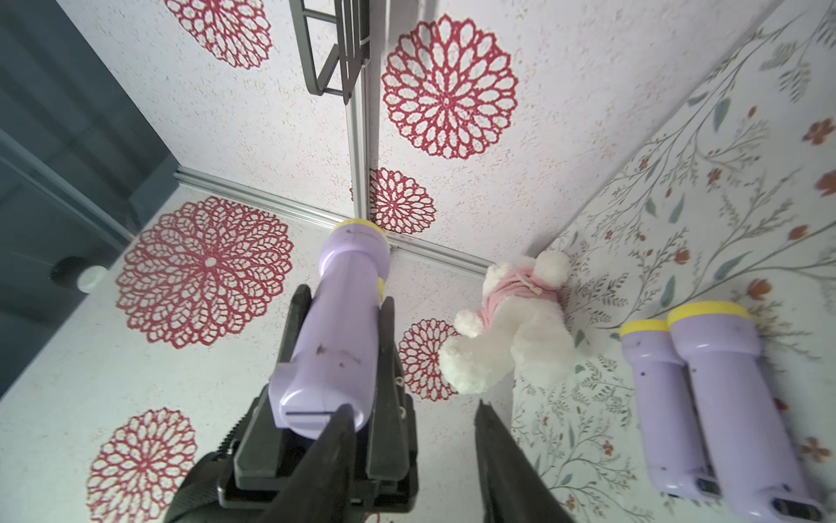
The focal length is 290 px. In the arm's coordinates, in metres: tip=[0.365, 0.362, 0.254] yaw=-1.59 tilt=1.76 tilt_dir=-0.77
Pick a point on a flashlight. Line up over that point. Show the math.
Flashlight: pixel (335, 326)
Going straight down, the gripper lands at: (416, 423)
Offset right in the picture ≈ 0.021 m, ignoring height (the point only appears left of the landing spot because of the viewpoint)
Offset up in the picture ≈ 0.017 m
Picture right, in the arm's axes = (cos(yaw), sin(yaw)) = (cos(-1.59), sin(-1.59)) = (-0.019, -1.000)
Picture up, in the arm's axes = (-sin(yaw), cos(yaw)) = (1.000, -0.019)
Move = offset right × picture right + offset up × picture up = 0.021 × (-0.019, -1.000) + 0.017 × (1.000, -0.019) = (0.017, -0.021) m
Goal = tip + move = (0.365, 0.362) + (0.017, -0.021) = (0.382, 0.341) m
Distance to move = √(0.017² + (-0.021)²) = 0.027 m
Lined up before the move (within 0.02 m)? 0.027 ≥ 0.02, so no
